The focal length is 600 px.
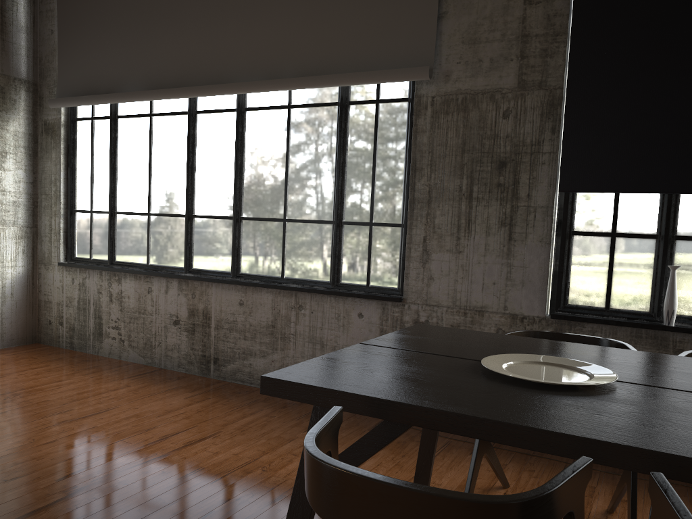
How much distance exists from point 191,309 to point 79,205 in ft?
6.78

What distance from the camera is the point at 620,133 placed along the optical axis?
13.6 feet

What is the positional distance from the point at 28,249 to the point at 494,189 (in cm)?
542

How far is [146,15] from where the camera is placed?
6.06 metres

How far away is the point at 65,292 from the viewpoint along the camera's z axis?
272 inches

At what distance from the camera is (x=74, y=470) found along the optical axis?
3.65 m

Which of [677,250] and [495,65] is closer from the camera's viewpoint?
[677,250]

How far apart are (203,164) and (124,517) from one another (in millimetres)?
3752

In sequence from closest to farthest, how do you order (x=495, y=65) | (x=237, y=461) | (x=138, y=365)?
(x=237, y=461) < (x=495, y=65) < (x=138, y=365)

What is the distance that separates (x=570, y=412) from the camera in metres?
1.91

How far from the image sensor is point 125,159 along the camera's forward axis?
21.3ft

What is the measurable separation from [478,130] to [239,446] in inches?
115

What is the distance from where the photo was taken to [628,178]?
4151 mm

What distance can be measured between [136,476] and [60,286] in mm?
4065

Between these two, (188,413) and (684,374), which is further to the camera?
(188,413)

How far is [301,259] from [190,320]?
1.41 meters

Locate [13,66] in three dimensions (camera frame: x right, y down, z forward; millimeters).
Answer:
(-3695, -2357, 6651)

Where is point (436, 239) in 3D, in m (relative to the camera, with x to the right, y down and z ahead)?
(0.72, -0.31, 4.80)

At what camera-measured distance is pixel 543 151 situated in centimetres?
438

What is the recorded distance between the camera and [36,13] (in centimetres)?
683

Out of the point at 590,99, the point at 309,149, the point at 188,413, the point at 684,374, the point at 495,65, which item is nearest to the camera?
the point at 684,374

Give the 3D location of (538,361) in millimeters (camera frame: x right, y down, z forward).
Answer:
(838, 362, 2611)

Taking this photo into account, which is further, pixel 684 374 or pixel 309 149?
pixel 309 149
